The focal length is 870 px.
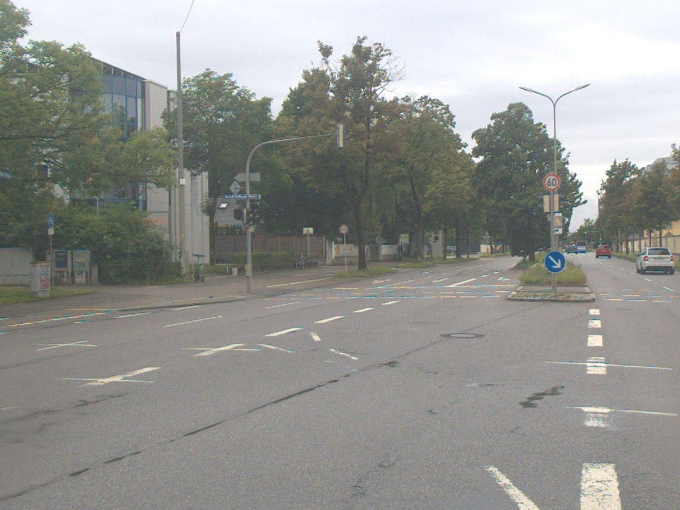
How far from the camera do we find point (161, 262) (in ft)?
134

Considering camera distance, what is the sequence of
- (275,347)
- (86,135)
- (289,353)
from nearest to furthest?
(289,353) → (275,347) → (86,135)

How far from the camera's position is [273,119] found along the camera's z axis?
59523 mm

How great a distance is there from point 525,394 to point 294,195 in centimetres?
6109

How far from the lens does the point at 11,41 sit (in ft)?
91.7

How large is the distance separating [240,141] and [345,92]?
6.72 m

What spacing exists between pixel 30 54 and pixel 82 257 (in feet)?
44.6

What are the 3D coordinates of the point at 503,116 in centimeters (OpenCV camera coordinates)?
(1150, -934, 6101)

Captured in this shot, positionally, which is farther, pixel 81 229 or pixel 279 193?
pixel 279 193

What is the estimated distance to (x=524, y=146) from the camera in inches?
2367

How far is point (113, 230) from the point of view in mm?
41063

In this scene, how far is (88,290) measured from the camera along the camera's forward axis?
35512 mm

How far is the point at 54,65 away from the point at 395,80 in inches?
1043

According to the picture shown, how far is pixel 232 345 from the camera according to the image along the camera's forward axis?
1484cm

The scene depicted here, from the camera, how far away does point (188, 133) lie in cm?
4998

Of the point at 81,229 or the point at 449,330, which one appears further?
the point at 81,229

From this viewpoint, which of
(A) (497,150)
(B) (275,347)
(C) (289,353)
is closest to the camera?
(C) (289,353)

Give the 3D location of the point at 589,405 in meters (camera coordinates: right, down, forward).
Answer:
(2.40, 1.39, 8.31)

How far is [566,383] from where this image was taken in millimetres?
9662

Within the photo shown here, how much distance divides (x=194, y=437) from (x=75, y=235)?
35769 mm

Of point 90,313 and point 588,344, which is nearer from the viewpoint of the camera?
point 588,344

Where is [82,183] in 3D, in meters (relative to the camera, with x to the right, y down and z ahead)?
(-10.39, -2.78, 36.11)

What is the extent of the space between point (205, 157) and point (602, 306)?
33952 mm
